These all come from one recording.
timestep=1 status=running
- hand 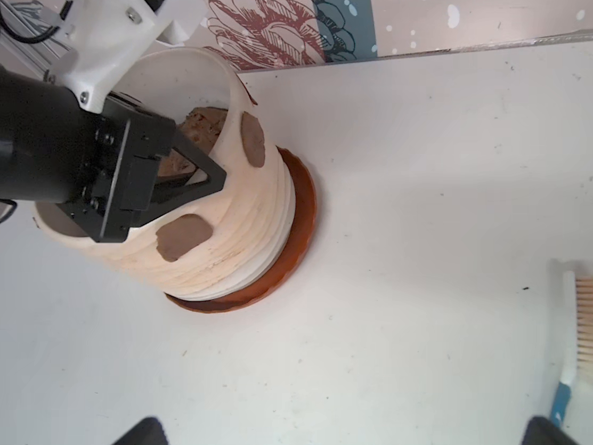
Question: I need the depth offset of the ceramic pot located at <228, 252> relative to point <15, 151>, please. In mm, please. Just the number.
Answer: 157

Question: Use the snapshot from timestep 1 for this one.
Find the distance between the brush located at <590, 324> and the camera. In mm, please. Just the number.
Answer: 257

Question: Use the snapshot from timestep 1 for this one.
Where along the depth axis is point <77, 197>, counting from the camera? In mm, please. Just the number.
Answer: 212

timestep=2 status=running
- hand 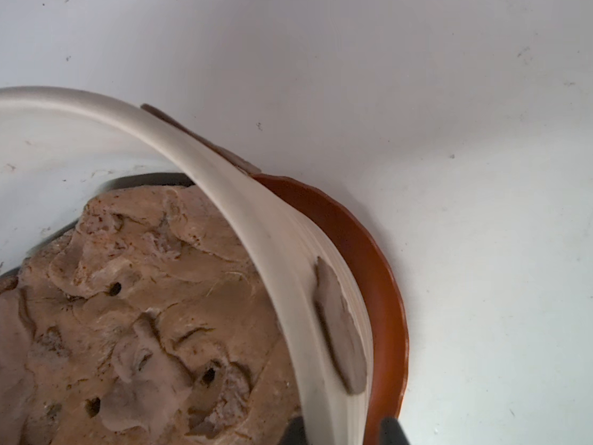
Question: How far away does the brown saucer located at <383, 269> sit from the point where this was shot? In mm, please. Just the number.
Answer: 246

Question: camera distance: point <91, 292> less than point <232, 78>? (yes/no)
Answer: Yes.

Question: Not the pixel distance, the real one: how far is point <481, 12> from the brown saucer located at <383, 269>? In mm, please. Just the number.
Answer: 191

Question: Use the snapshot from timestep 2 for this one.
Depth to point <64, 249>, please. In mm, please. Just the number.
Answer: 190

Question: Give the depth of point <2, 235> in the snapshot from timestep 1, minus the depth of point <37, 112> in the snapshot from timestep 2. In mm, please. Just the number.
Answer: 508

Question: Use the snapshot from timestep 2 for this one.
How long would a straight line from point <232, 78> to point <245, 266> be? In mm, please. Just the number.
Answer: 186

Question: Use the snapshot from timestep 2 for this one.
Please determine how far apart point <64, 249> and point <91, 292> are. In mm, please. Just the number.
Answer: 26

